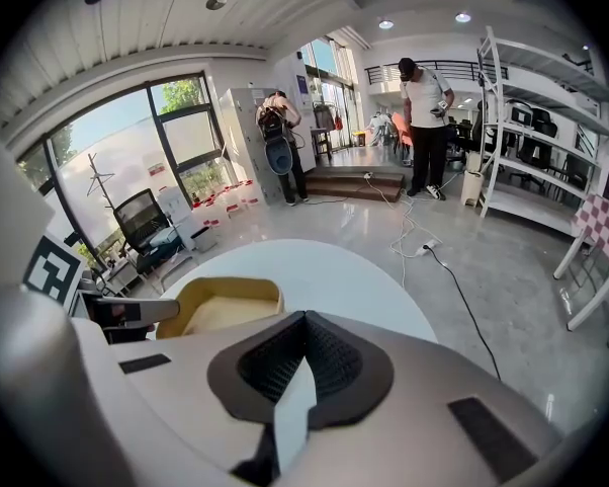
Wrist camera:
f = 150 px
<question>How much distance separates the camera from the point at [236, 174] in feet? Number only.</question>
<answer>8.0</answer>
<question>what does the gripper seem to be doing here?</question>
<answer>working over a white table</answer>
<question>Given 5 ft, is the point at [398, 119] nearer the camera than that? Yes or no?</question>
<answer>No</answer>
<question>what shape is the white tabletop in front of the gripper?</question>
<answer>it looks round.</answer>
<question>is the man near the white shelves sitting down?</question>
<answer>no, he's standing up.</answer>
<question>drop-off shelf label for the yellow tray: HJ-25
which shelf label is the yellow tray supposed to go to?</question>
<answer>it's supposed to go to HJ-25.</answer>
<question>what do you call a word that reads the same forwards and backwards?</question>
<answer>it's called a palindrome.</answer>
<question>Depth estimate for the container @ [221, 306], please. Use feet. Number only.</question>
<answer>0.7</answer>
